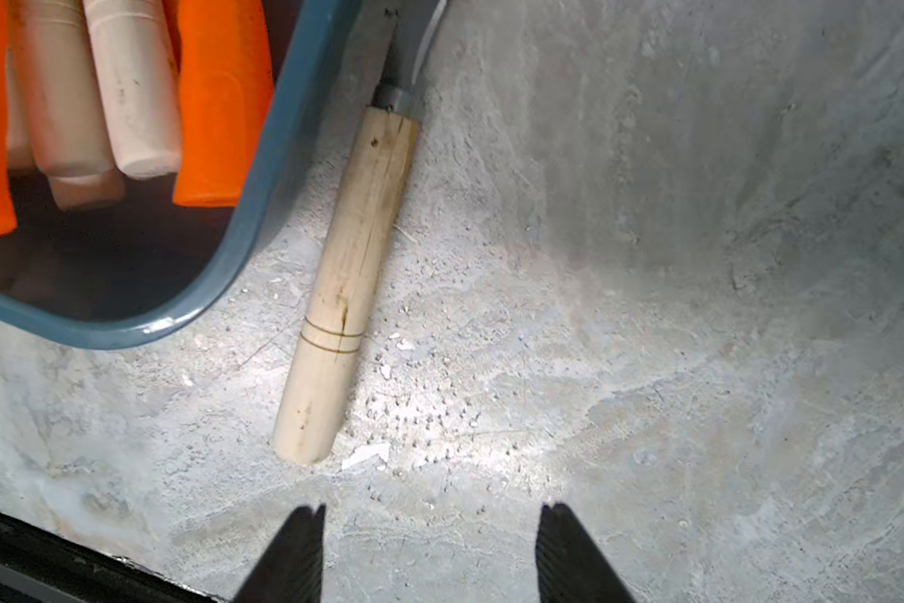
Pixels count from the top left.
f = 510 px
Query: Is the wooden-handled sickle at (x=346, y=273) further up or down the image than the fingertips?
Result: Up.
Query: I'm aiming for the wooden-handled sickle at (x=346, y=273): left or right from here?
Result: left
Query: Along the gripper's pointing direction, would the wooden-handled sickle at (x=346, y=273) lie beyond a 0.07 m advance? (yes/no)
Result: Yes.
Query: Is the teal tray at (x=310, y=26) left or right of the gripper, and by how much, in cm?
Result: left 2.9
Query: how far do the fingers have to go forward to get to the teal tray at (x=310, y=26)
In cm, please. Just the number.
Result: 7.8
